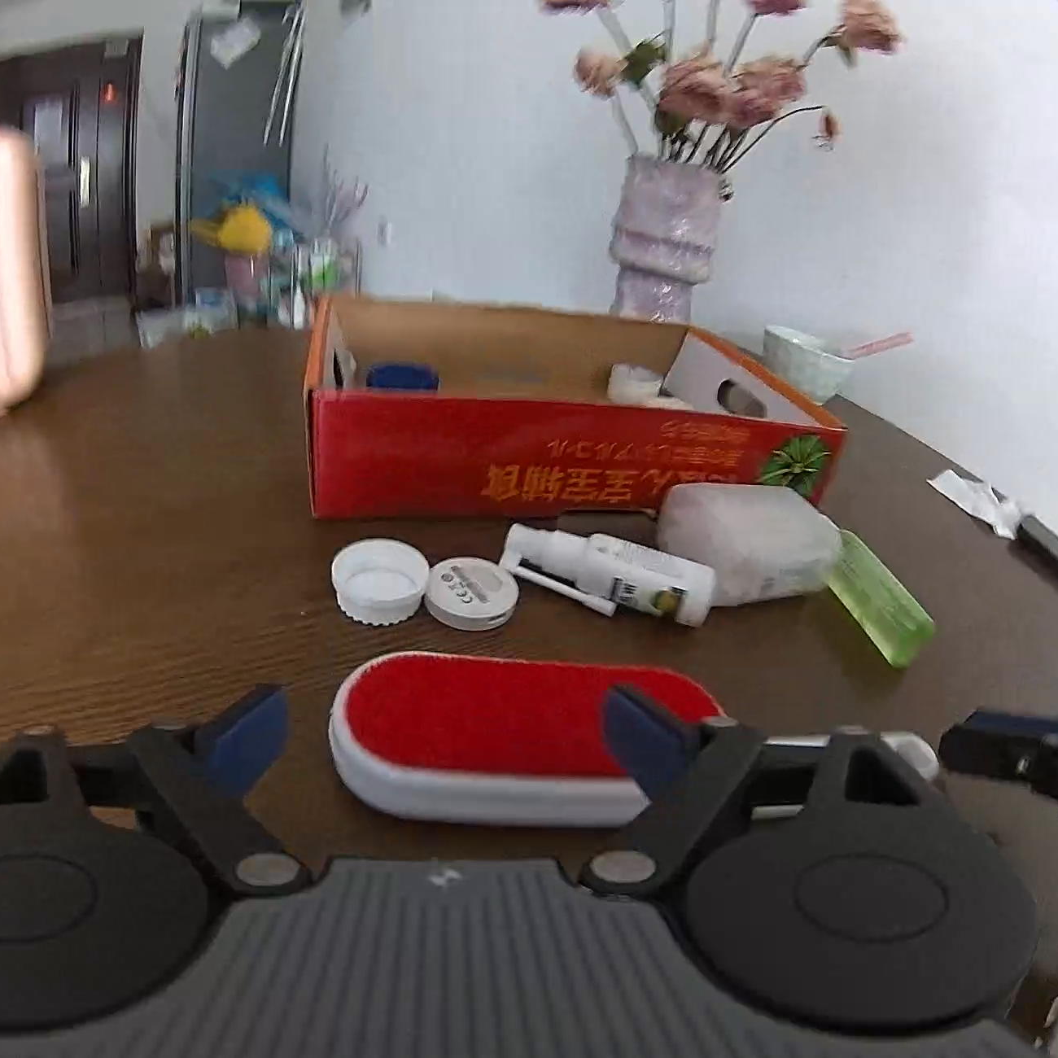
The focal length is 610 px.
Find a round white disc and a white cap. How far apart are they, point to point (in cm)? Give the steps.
Round white disc: pixel (472, 592), depth ~ 26.0 cm
White cap: pixel (380, 583), depth ~ 25.2 cm
Offset in the image plane ~ 3.9 cm
Depth offset = 26.0 - 25.2 = 0.8 cm
Total distance = sqrt(offset in the image plane**2 + depth offset**2) = sqrt(3.9**2 + 0.8**2) = 4.0 cm
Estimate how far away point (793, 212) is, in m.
0.671
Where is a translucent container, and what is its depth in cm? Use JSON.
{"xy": [749, 542], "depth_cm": 26.4}
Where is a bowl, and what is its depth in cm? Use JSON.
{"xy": [806, 363], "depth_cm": 57.7}
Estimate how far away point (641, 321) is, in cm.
49.7
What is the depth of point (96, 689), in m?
0.202
